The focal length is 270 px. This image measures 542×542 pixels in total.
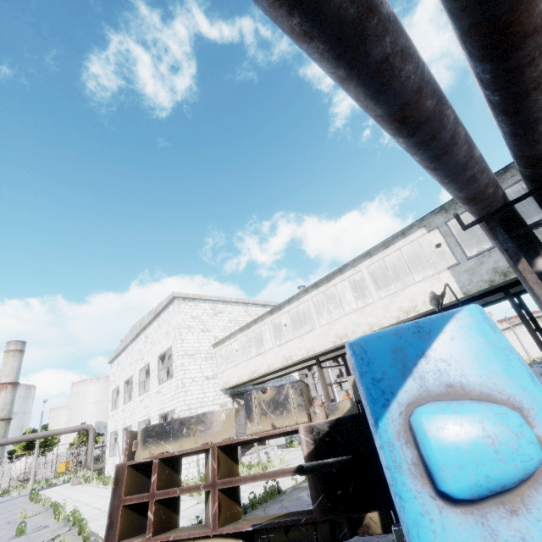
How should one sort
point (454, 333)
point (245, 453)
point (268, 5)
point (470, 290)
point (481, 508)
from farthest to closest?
1. point (245, 453)
2. point (470, 290)
3. point (454, 333)
4. point (481, 508)
5. point (268, 5)

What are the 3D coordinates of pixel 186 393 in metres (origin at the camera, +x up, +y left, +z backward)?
(-7.61, 5.24, -16.84)

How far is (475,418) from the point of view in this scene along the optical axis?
2.60 metres

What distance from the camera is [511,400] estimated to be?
9.12 feet

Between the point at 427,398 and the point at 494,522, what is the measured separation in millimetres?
1048

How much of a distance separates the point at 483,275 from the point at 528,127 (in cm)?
655

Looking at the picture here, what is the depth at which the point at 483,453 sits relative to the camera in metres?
2.45

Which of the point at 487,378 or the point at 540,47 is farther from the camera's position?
the point at 487,378

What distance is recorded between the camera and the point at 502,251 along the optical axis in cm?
520

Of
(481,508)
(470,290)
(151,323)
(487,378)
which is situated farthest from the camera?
(151,323)

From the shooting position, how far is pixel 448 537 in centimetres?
246

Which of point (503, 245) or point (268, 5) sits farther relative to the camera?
point (503, 245)

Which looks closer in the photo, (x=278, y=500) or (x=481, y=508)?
(x=481, y=508)

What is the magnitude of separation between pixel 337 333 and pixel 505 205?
838 centimetres

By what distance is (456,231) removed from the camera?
11773 millimetres

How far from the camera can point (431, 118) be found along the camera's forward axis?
8.75 feet

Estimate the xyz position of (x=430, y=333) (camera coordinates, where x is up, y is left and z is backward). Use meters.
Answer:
(-0.77, -1.98, -3.35)

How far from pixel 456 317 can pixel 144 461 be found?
6959 mm

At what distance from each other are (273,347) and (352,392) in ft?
33.3

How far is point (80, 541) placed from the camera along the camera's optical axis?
30.8 feet

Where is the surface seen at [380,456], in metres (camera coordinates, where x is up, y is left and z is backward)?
(-2.16, -1.27, -3.15)

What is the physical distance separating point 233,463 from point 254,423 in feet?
3.71

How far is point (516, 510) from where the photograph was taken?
7.84 feet
